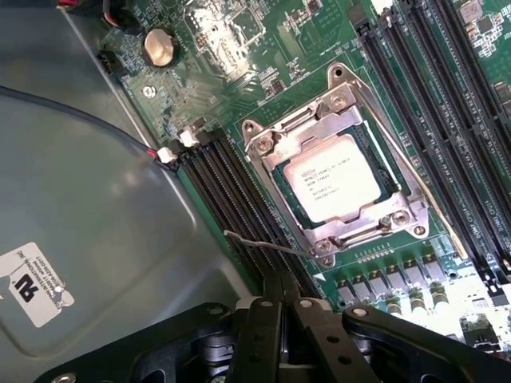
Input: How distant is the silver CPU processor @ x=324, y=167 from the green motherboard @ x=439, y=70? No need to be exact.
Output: 68 mm
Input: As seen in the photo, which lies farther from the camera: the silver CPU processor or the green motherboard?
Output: The silver CPU processor
